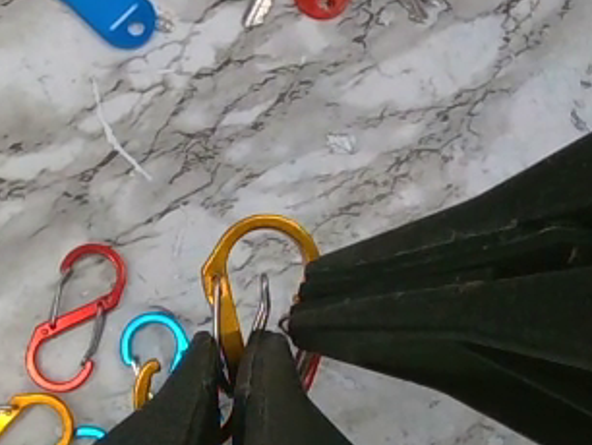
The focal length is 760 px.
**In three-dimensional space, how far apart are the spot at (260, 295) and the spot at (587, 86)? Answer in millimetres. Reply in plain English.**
Taking depth into account, the spot at (260, 295) and the spot at (587, 86) are 160 mm apart.

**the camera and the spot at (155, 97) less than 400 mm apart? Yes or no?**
Yes

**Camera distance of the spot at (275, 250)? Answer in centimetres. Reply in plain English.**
The z-distance from the camera to the spot at (275, 250) is 27.2 cm.

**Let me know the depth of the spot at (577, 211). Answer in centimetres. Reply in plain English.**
The z-distance from the camera to the spot at (577, 211) is 9.5 cm.

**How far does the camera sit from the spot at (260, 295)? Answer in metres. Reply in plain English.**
Looking through the camera, the spot at (260, 295) is about 0.268 m away.

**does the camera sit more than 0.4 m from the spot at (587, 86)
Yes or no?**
No

